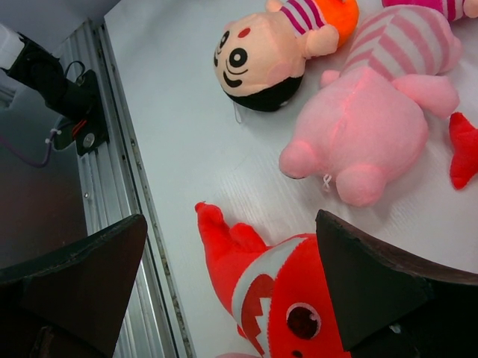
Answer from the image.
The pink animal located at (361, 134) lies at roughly 23.8 centimetres from the camera.
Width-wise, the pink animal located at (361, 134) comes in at 17.0 centimetres.
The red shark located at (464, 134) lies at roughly 24.9 centimetres from the camera.
